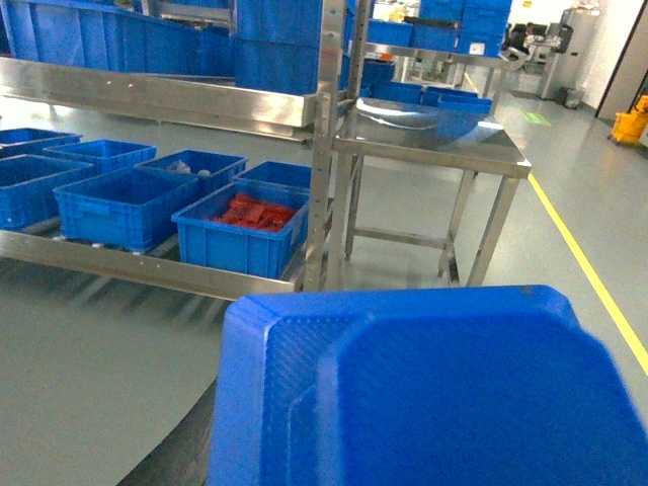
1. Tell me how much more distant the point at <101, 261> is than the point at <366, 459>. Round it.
about 125 cm
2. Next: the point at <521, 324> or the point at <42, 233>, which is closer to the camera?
the point at <521, 324>
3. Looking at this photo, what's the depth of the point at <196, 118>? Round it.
about 100 cm
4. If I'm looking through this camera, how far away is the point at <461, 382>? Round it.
about 7 cm
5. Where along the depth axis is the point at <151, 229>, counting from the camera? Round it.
about 136 cm
